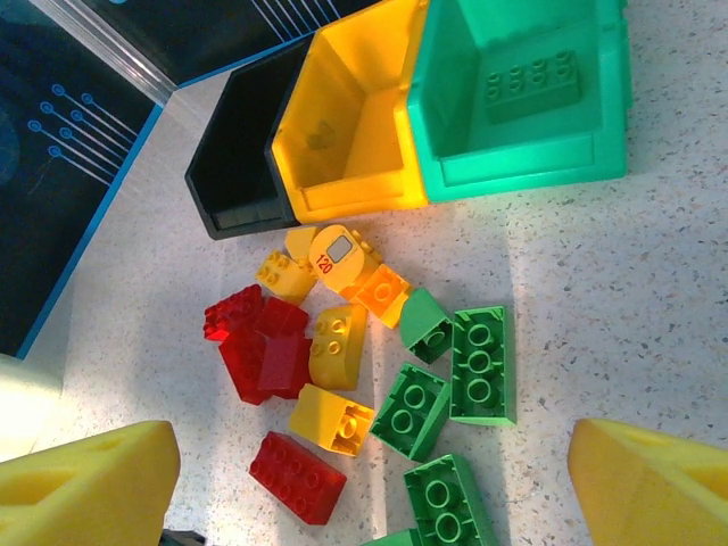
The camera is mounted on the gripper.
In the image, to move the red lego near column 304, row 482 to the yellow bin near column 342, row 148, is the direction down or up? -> Up.
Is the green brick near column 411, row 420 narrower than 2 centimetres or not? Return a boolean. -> False
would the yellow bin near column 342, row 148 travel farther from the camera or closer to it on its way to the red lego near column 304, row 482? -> Closer.
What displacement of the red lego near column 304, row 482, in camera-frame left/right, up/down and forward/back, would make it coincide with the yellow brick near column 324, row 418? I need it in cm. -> Right by 1.3 centimetres, up by 4.0 centimetres, forward by 0.2 centimetres.
